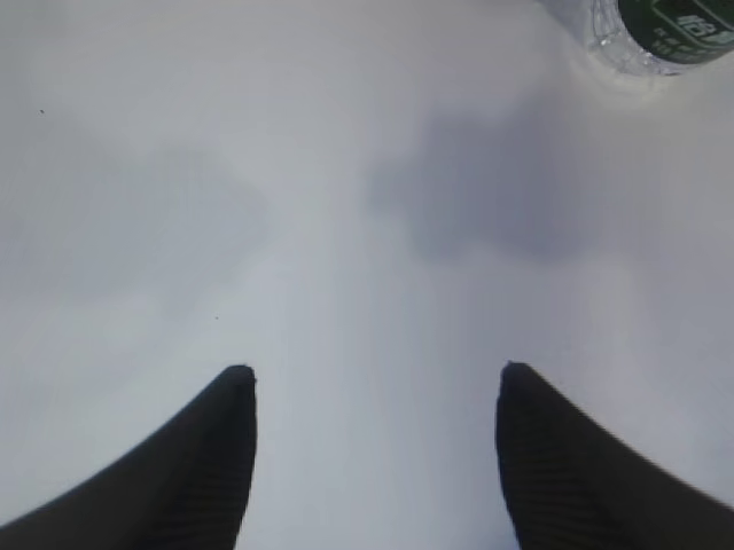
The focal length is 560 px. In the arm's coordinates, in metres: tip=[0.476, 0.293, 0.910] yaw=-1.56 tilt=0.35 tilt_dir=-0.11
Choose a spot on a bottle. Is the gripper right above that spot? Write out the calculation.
Bottle: at (643, 37)
Where the gripper would land: (360, 321)
Gap right in the image ≈ 0.110 m
Gap up in the image ≈ 0.117 m
Image right, in the arm's axes = (cos(yaw), sin(yaw)) = (cos(-1.56), sin(-1.56)) = (0.011, -1.000)
Image up, in the arm's axes = (-sin(yaw), cos(yaw)) = (1.000, 0.011)
Move = gap right × image right + gap up × image up = 0.110 × (0.011, -1.000) + 0.117 × (1.000, 0.011) = (0.118, -0.109) m
Target = tip + move = (0.476, 0.293) + (0.118, -0.109) = (0.594, 0.184) m
Distance to move = √(0.118² + (-0.109)²) = 0.161 m
Lined up (within 0.02 m)? 0.161 ≥ 0.02, so no
